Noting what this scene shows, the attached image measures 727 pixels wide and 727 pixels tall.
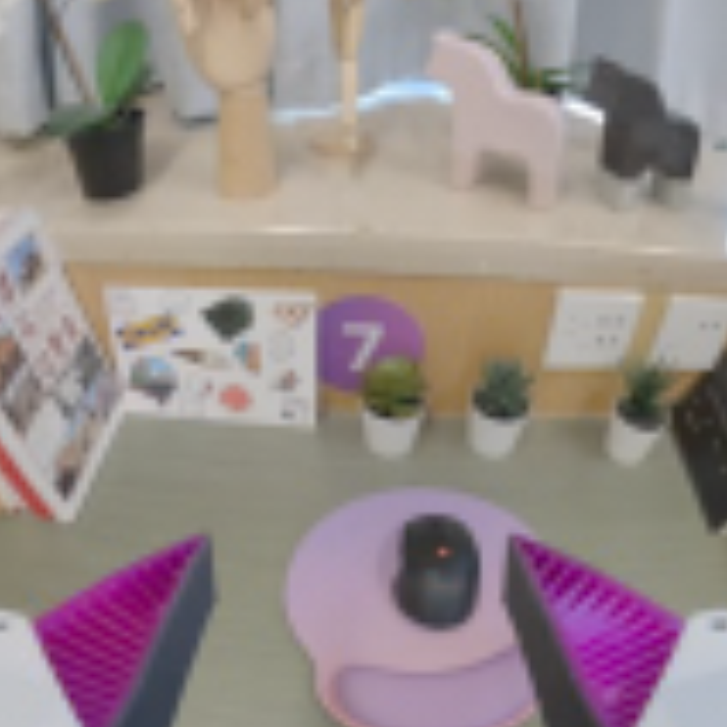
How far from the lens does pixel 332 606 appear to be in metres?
0.460

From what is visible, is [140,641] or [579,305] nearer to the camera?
[140,641]

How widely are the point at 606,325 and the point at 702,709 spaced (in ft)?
1.717

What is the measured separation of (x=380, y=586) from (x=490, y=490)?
15.2 centimetres

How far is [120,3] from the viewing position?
27.31 inches

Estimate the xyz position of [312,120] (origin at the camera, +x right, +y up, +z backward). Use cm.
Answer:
(-6.7, 31.7, -73.9)

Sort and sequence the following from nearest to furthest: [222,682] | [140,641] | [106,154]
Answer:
[140,641] < [222,682] < [106,154]

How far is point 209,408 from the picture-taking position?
2.012 ft

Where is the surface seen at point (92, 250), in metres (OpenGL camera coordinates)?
(-0.256, 0.103, -0.520)

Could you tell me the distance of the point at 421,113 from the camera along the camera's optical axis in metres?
0.776

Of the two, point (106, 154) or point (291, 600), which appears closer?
point (291, 600)

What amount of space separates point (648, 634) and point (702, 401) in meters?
0.574

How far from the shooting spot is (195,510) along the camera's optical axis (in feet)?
1.745

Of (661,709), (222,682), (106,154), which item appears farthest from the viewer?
(106,154)

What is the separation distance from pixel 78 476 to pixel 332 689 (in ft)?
1.021

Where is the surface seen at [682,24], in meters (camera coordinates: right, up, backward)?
(0.460, 0.469, -0.660)

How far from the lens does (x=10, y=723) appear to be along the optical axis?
0.067 m

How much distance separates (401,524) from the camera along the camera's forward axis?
0.527 metres

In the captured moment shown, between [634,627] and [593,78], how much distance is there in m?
0.527

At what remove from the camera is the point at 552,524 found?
532 millimetres

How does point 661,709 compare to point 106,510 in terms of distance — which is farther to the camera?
point 106,510

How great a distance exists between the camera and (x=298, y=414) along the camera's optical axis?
2.015 feet

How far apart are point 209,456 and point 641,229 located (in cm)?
48.3
